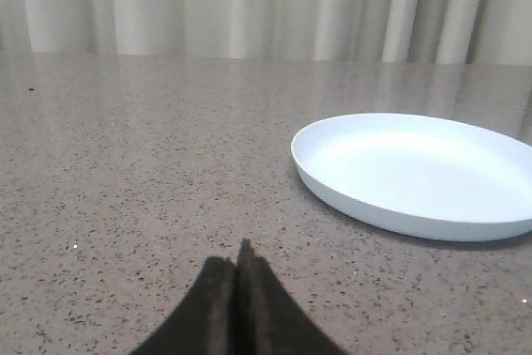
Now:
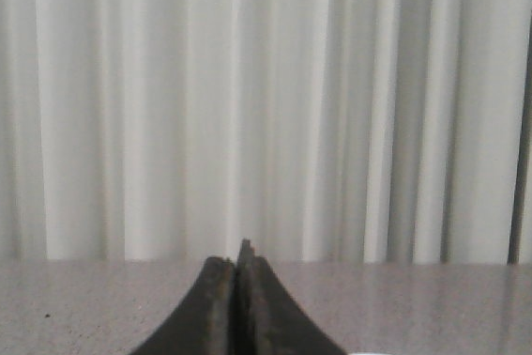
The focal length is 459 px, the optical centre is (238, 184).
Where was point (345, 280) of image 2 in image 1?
[360, 73]
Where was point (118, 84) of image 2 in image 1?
out of view
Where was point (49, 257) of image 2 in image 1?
[33, 47]
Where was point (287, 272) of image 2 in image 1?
[296, 67]
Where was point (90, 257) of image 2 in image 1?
[79, 52]
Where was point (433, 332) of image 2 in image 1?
[456, 110]
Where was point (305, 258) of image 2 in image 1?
[317, 58]
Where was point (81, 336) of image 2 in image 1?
[71, 105]
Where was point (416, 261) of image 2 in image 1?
[438, 62]
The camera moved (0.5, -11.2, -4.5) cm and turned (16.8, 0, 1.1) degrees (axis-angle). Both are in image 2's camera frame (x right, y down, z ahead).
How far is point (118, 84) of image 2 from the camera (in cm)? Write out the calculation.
Same point in image 1: out of view, so can't triangulate
Depth by eye ~ 75.8 cm
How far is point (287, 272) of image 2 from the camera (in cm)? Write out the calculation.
Same point in image 1: (296, 67)
Lens distortion: small
Without the rotation = (296, 67) rotated by (-16.8, 0, -1.1) degrees = (293, 203)
Disparity in y = 203 - 272 = -69 px
Pixels from centre = 203 - 184 = 19 px
Depth = (focal length * move down - pixels from centre * move ahead) / disparity = (459 * (-11.2) - 19 * (-4.5)) / (-69) = (-5140.8 - (-85.5)) / (-69) = -5055.3 / (-69) = 73.3 cm
